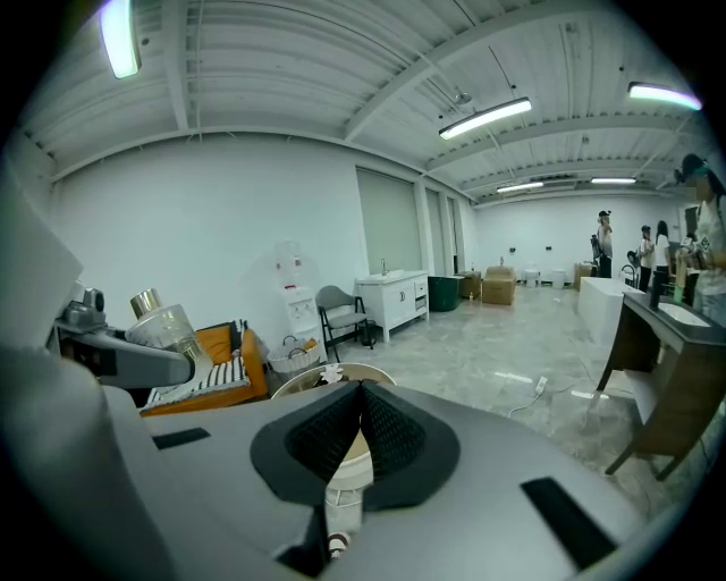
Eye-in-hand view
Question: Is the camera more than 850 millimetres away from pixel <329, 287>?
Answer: yes

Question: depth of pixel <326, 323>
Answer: That's 172.5 centimetres.

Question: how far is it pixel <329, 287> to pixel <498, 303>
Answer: Looks like 318.7 centimetres.

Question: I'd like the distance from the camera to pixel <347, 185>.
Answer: 211.5 centimetres or so.

